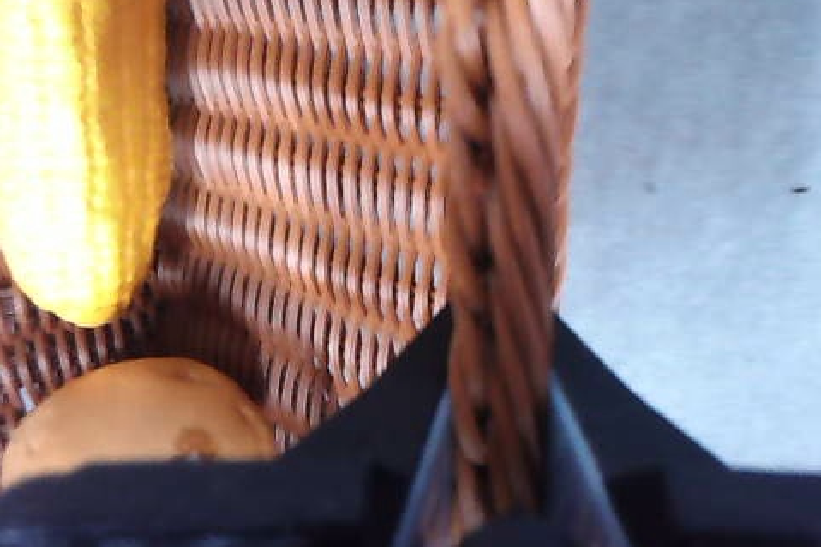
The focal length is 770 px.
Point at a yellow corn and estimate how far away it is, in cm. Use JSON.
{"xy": [64, 35], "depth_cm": 18.2}
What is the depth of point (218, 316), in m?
0.214
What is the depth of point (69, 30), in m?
0.182
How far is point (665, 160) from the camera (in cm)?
29.5
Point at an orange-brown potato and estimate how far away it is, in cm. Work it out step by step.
Location: (134, 417)
Opposite edges: (16, 429), (255, 402)
Span in the image = √((255 - 16)² + (429 - 402)²) = 241 px
True span ≈ 6.1 cm
Distance from the camera = focal length · true span / span in the image = 770 · 6.1 / 241 = 19.5 cm
